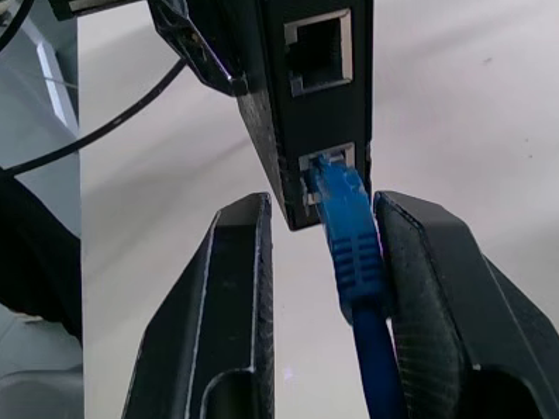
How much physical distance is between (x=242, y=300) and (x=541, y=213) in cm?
19.7

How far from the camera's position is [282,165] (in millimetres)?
114

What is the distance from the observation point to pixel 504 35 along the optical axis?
0.295 meters

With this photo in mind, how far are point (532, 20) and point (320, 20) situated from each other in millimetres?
251

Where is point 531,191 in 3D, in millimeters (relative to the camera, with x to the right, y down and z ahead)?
(108, -8, 236)

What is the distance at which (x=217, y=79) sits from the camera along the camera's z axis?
4.67 inches

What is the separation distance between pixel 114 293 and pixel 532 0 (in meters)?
0.278

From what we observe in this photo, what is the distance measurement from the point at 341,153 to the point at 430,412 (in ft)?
0.196

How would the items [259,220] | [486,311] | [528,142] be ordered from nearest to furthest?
[486,311], [259,220], [528,142]

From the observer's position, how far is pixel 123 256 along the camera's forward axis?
294 mm

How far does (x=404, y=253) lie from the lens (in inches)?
3.09

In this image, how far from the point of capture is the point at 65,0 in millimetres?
188

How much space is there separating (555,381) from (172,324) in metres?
0.043

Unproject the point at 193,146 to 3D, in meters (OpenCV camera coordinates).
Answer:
(-0.050, -0.036, 0.320)

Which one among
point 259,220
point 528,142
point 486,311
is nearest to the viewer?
point 486,311

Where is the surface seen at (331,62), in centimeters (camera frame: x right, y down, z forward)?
(1.0, -2.7, 10.1)

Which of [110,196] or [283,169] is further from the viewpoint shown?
[110,196]

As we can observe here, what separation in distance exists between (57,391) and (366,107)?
1.253ft

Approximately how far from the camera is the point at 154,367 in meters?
0.062

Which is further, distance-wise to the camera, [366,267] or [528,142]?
[528,142]

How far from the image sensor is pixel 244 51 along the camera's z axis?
0.109 meters

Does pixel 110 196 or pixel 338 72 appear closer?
pixel 338 72

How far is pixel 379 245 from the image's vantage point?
3.42 inches
